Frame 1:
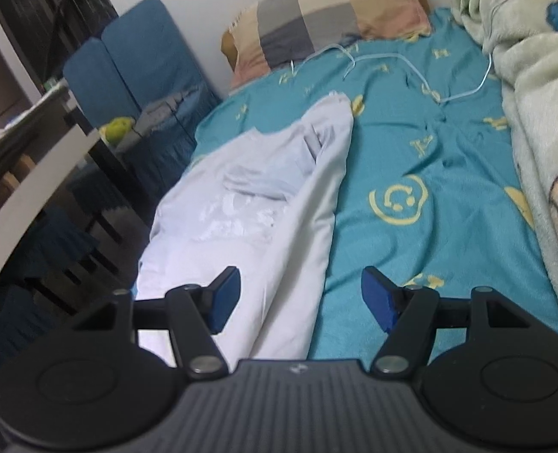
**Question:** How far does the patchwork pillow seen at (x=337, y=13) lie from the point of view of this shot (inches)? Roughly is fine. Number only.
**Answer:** 35

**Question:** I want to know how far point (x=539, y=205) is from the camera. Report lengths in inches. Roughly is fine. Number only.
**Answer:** 9

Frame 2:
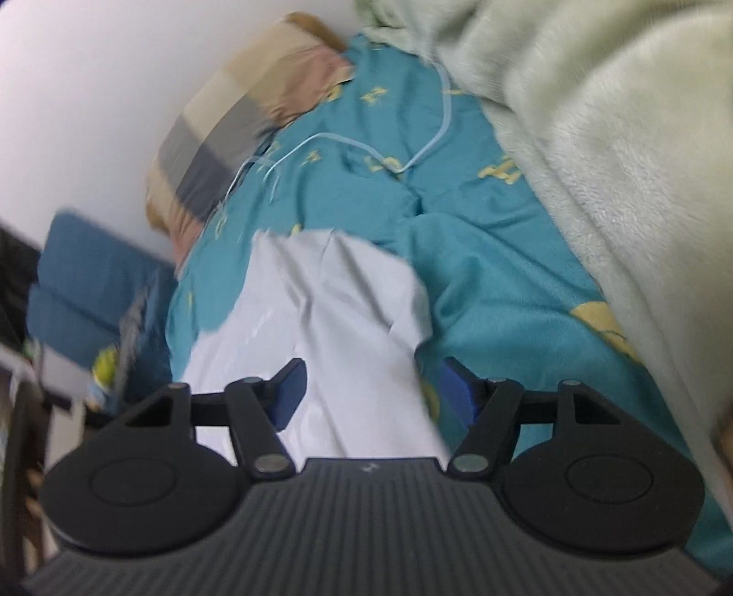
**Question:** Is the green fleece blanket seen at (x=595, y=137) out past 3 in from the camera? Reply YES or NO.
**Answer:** YES

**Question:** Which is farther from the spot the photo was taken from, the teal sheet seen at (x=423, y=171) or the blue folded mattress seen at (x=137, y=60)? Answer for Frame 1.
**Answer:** blue folded mattress

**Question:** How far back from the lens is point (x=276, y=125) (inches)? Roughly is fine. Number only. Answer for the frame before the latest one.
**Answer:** 27

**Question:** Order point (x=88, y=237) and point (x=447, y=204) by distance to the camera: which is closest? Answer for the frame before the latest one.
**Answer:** point (x=447, y=204)

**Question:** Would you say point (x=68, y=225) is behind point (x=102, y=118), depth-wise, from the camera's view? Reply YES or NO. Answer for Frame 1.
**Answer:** NO

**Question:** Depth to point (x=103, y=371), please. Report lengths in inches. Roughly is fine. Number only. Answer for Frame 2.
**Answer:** 37

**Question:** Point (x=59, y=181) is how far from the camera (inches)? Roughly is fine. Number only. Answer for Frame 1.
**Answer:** 28

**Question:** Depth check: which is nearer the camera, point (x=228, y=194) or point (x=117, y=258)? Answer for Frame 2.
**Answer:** point (x=228, y=194)

